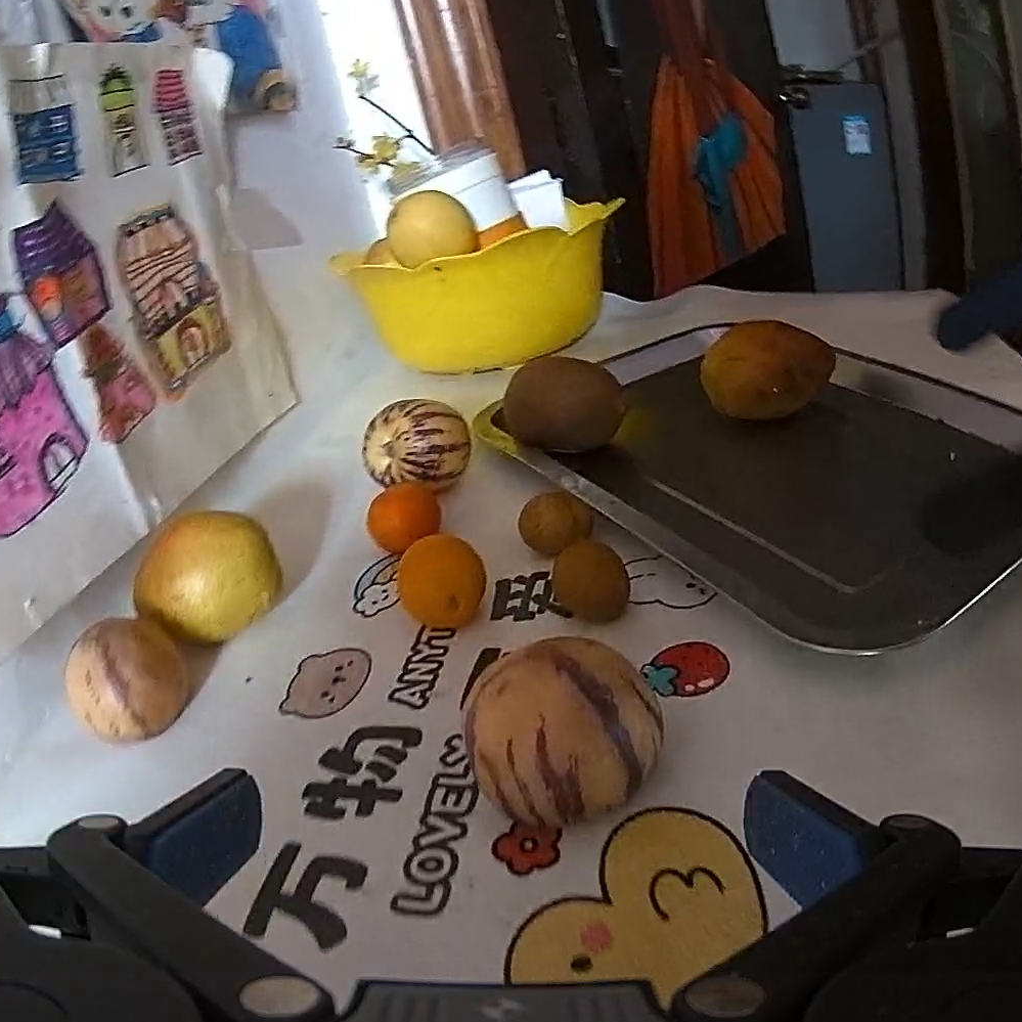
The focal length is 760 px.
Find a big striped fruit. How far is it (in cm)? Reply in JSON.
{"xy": [564, 731], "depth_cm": 17.3}
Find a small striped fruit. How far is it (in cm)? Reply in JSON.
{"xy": [126, 678], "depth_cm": 24.6}
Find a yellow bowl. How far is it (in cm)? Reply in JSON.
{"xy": [495, 318], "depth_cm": 47.7}
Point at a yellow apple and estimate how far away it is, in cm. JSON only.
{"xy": [208, 574], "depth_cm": 28.2}
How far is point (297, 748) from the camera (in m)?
0.24
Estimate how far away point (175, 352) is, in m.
0.36
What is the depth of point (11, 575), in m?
0.26
